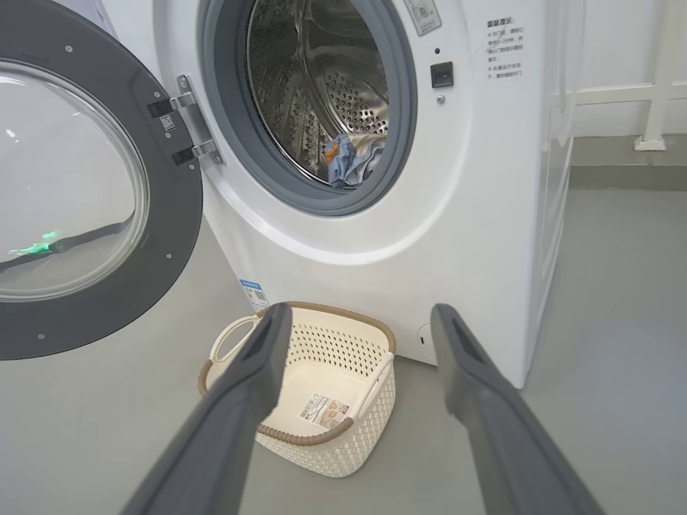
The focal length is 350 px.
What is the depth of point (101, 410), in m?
0.69
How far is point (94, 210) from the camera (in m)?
0.46
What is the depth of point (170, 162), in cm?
51.2
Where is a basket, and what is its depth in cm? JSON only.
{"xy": [348, 365], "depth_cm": 62.1}
